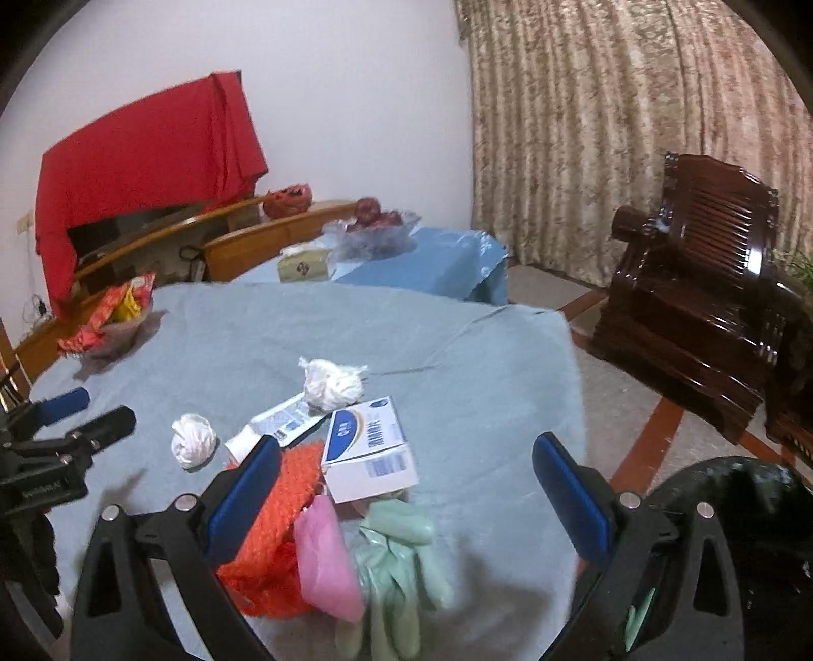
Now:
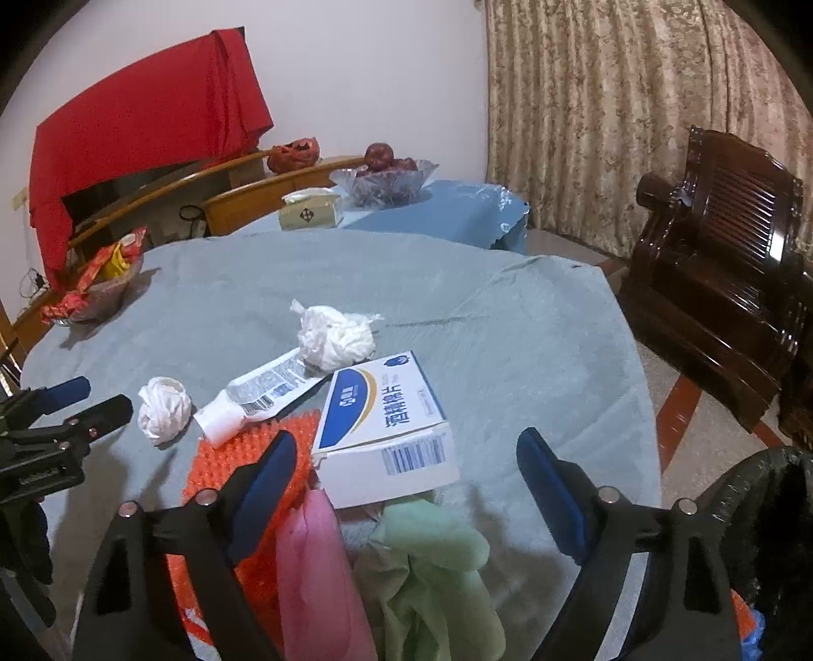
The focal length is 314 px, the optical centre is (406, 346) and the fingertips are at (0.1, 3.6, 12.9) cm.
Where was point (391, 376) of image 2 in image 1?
[374, 415]
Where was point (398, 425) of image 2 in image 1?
[376, 446]
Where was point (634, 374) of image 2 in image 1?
[572, 405]
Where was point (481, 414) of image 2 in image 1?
[442, 442]
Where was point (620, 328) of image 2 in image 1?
[566, 368]
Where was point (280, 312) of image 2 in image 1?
[284, 360]
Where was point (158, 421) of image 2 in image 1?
[191, 449]
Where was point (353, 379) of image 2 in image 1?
[347, 417]
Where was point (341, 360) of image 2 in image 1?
[337, 403]
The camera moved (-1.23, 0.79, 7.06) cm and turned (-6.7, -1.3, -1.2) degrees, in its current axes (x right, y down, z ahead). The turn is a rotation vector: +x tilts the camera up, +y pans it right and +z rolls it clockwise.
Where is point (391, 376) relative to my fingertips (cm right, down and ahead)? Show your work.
Match in image 1: (374, 415)
Lens distortion: too large to triangulate
Estimated depth ≈ 16.9 cm
Right of the camera = (x − centre x) × depth ÷ focal length = (391 − 406) × 16.9 ÷ 314 = -0.8 cm
Down from the camera = (y − centre y) × depth ÷ focal length = (376 − 346) × 16.9 ÷ 314 = 1.6 cm
Offset = (right, down, depth) − fingertips = (-0.8, 1.6, 16.9) − (0.1, 3.6, 12.9) = (-0.9, -2.0, 4.0) cm
Between the fingers? no
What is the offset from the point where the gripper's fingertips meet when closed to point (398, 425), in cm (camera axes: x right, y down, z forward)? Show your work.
Match in image 1: (376, 446)
Lens distortion: too large to triangulate
Estimated depth ≈ 12.0 cm
Right of the camera = (x − centre x) × depth ÷ focal length = (398 − 406) × 12.0 ÷ 314 = -0.3 cm
Down from the camera = (y − centre y) × depth ÷ focal length = (425 − 346) × 12.0 ÷ 314 = 3.0 cm
Offset = (right, down, depth) − fingertips = (-0.3, 3.0, 12.0) − (0.1, 3.6, 12.9) = (-0.4, -0.6, -0.9) cm
Between the fingers? yes
